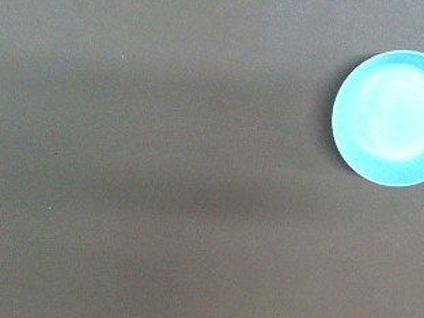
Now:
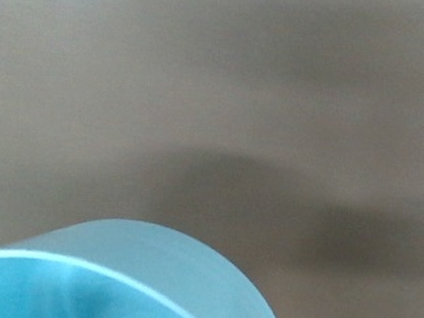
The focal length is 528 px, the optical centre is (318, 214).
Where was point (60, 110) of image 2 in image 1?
[225, 20]
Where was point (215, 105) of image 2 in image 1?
[320, 8]
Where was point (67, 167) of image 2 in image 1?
[227, 54]
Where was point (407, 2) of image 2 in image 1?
out of view
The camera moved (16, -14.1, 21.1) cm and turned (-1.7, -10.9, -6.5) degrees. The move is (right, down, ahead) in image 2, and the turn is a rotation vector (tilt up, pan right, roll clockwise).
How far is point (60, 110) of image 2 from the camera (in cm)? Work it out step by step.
Same point in image 1: (225, 20)
Lens distortion: small
With the camera's turn undone = (225, 20) rotated by (1.7, 10.9, 6.5) degrees = (349, 1)
Disparity in x = 349 - 60 = 289 px
Pixels from centre = 349 - 318 = 31 px
Depth = (focal length * move right - pixels from centre * move ahead) / disparity = (528 * 16 - 31 * 21.1) / 289 = (8448 - 654.1) / 289 = 7793.9 / 289 = 27.0 cm
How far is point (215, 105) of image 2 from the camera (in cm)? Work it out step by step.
Same point in image 1: (320, 8)
Lens distortion: small
With the camera's turn undone = (320, 8) rotated by (1.7, 10.9, 6.5) degrees = (448, -8)
Disparity in x = 448 - 215 = 233 px
Pixels from centre = 448 - 318 = 130 px
Depth = (focal length * move right - pixels from centre * move ahead) / disparity = (528 * 16 - 130 * 21.1) / 233 = (8448 - 2743) / 233 = 5705 / 233 = 24.5 cm
